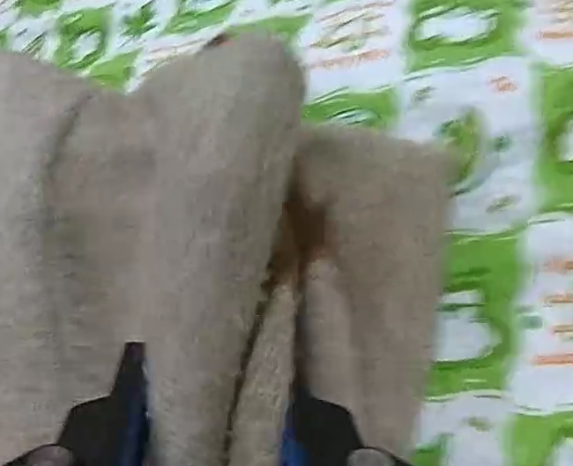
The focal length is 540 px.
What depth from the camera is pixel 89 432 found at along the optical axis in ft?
0.283

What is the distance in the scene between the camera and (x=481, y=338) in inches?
5.18

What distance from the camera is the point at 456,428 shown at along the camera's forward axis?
0.409 feet

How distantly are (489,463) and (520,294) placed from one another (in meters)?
0.043

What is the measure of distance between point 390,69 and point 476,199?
0.052 metres

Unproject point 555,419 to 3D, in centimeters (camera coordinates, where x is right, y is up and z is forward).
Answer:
(6.6, -4.4, 11.4)

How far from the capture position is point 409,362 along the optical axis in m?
0.131

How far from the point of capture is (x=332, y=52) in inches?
7.18

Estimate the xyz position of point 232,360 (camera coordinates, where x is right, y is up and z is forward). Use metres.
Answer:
(-0.010, -0.025, 0.103)

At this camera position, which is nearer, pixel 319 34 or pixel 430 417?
pixel 430 417

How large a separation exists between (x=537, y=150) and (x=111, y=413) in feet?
0.409

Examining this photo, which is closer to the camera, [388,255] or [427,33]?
[388,255]

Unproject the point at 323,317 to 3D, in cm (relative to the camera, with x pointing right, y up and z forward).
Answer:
(0.9, -1.9, 12.2)

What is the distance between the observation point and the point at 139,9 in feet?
0.840

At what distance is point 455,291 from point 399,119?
0.053m

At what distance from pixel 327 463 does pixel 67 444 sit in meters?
0.044

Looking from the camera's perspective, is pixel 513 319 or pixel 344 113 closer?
pixel 513 319

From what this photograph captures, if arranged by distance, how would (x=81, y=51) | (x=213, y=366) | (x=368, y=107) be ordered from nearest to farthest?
(x=213, y=366), (x=368, y=107), (x=81, y=51)

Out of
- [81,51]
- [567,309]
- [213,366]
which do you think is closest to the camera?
[213,366]

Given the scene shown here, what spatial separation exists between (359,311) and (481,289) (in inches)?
1.37

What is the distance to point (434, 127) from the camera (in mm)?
153

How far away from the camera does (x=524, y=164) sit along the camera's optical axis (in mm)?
140

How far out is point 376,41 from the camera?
176 millimetres
